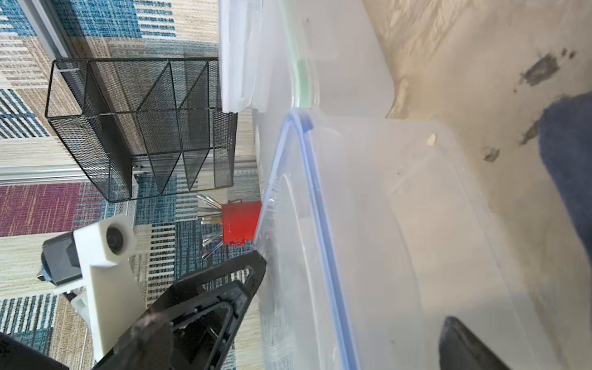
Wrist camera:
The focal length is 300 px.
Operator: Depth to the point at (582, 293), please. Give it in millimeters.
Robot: About 111 millimeters
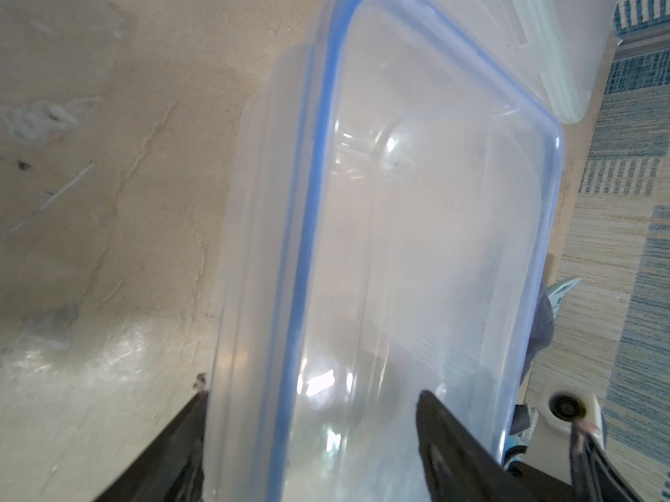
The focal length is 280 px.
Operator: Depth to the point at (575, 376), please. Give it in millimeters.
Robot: About 594 millimeters
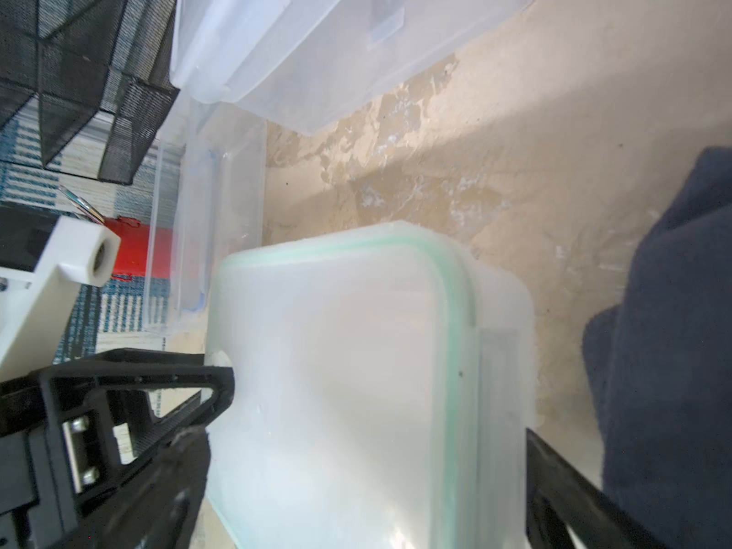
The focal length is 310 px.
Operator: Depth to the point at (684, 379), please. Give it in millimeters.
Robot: About 109 millimeters
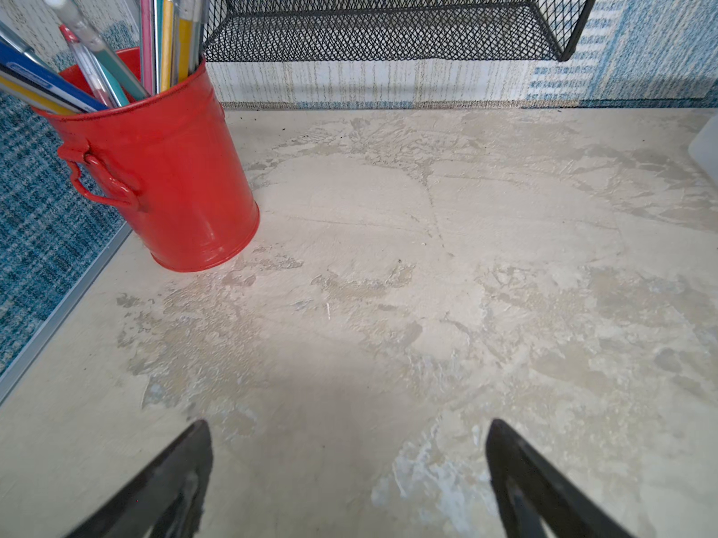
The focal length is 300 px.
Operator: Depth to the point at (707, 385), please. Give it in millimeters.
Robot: About 166 millimeters
